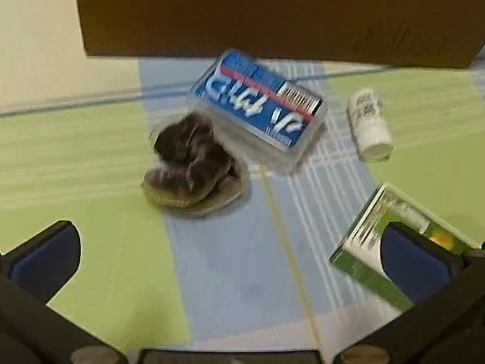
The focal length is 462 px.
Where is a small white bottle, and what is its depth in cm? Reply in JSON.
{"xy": [369, 126], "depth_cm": 31.1}
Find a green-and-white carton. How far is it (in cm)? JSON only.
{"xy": [367, 251], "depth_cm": 24.6}
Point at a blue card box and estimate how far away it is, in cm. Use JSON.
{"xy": [258, 106], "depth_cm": 30.0}
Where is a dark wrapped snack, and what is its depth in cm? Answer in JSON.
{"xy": [192, 168], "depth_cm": 26.3}
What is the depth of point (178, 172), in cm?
26.2
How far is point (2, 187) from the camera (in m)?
0.274
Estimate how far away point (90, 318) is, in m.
0.235
